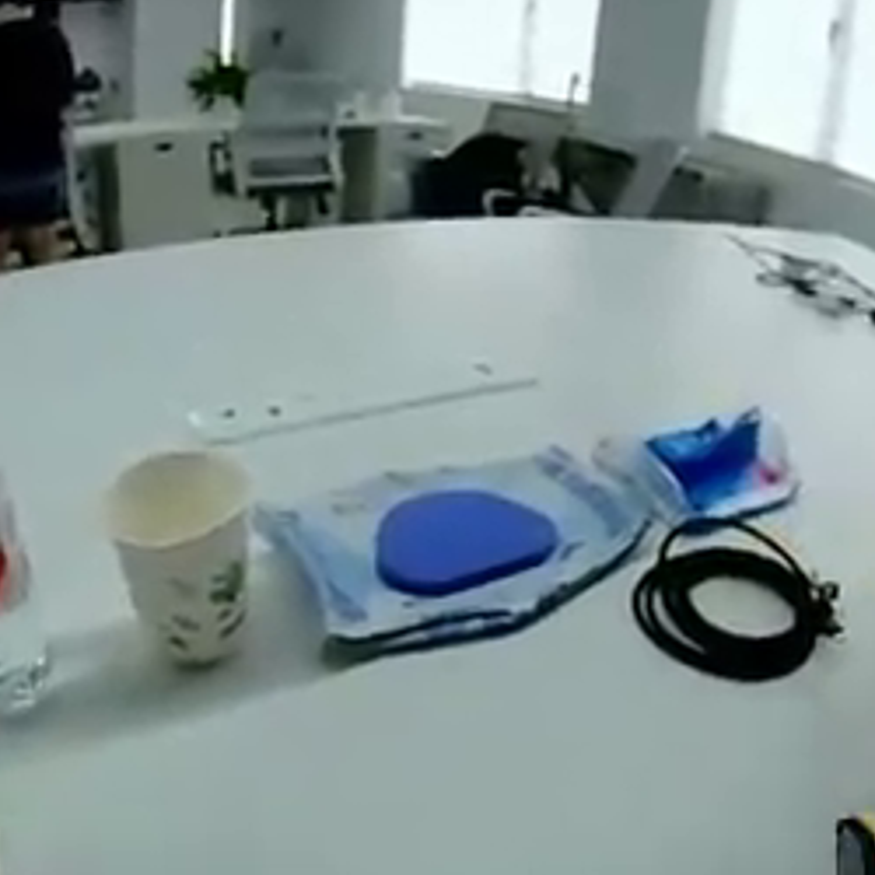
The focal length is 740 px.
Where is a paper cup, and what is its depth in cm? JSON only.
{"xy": [183, 498], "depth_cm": 33.8}
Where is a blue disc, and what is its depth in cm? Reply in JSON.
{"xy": [446, 540], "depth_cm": 40.6}
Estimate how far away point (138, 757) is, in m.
0.290
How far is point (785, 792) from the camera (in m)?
0.284
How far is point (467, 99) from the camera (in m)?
3.529
